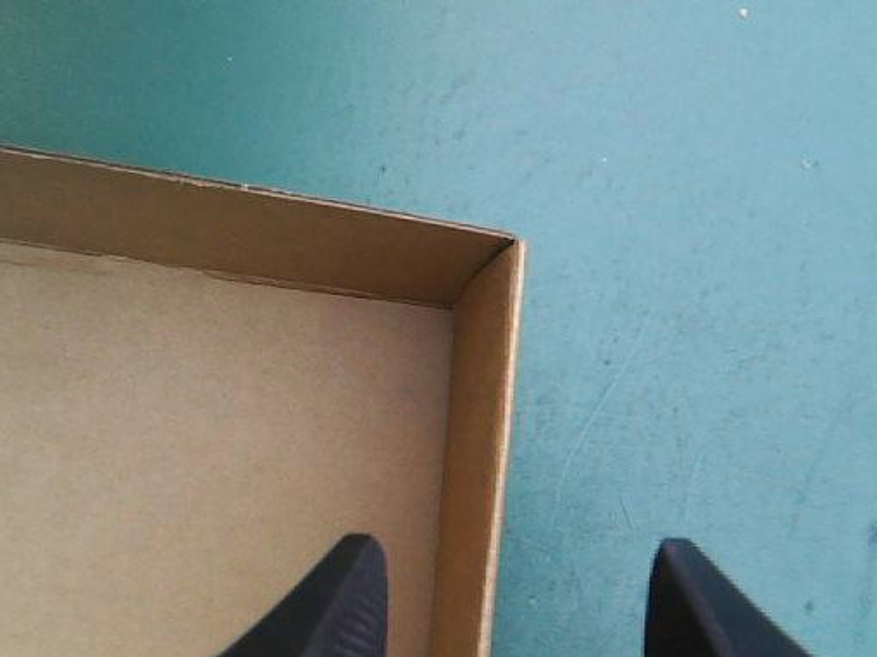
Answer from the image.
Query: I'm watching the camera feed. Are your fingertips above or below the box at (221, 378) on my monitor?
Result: below
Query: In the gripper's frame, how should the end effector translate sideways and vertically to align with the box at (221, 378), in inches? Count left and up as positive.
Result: [+4.1, -1.4]
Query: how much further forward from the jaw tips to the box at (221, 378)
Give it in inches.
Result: 7.0
